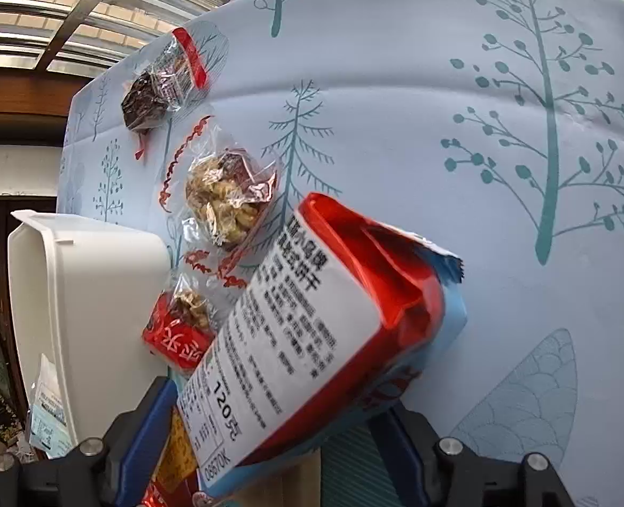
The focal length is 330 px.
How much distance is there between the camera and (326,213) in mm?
71

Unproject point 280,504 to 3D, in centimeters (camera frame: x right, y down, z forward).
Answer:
(-1.3, 13.5, 13.8)

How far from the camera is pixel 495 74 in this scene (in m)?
0.098

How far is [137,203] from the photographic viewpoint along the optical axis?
225mm

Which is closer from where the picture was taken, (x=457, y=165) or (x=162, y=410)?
(x=162, y=410)

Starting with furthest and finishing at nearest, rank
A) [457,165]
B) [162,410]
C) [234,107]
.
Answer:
[234,107] → [457,165] → [162,410]

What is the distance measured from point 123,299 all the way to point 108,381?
52 millimetres

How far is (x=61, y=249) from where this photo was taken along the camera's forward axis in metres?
0.127

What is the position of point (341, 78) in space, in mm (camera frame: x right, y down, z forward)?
(15, -79, 132)

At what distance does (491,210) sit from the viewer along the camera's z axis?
0.104 metres

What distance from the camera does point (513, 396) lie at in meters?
0.096

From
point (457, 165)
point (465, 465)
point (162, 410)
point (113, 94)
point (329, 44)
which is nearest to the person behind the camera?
point (465, 465)

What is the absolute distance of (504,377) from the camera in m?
0.099

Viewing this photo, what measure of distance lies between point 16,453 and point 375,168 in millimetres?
1666

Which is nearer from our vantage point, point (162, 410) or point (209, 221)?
point (162, 410)

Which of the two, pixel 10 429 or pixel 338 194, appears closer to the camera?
pixel 338 194

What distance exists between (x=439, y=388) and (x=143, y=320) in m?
0.166

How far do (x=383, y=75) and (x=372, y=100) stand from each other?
0.043ft

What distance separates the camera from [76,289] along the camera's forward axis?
13.4 centimetres

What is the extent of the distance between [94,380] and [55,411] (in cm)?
20.8

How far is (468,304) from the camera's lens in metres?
0.108

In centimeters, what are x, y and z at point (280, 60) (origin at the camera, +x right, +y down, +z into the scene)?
(-1.3, -10.2, 14.9)

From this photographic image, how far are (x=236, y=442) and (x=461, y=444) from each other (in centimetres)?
6.2
